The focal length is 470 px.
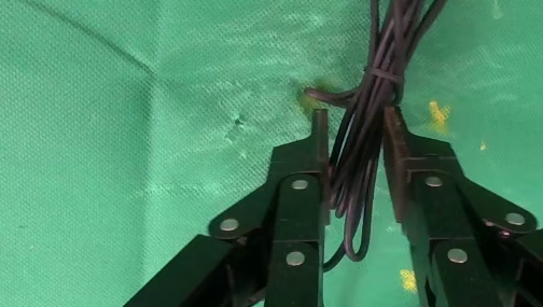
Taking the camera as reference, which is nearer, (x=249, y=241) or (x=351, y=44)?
(x=249, y=241)

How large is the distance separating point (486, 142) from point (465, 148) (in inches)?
0.39

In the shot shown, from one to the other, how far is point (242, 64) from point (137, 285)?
0.105m

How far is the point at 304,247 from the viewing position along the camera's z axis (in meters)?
0.092

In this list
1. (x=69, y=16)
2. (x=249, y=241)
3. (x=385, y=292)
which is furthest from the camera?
(x=385, y=292)

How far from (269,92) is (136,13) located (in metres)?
0.056

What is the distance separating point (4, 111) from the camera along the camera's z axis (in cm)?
18.1

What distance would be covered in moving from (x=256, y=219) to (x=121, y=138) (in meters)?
0.103

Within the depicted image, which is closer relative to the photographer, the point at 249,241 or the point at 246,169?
the point at 249,241

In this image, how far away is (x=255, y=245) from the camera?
0.102 metres

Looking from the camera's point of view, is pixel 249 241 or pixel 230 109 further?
pixel 230 109

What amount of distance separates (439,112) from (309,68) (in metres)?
0.060

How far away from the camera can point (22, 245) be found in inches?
7.88

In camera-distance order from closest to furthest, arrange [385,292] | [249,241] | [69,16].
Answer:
[249,241], [69,16], [385,292]

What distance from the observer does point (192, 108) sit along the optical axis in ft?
0.609

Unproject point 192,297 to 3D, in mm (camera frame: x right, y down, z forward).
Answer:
(-13, 25, 84)

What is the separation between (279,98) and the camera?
187mm

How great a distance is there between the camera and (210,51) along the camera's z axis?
178 mm

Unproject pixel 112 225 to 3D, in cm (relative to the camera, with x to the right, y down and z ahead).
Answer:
(-6.3, 2.9, 20.0)

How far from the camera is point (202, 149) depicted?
0.192m

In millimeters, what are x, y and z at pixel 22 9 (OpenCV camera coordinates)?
(-85, -50, 169)

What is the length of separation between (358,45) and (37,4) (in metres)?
0.116

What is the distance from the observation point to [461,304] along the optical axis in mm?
74
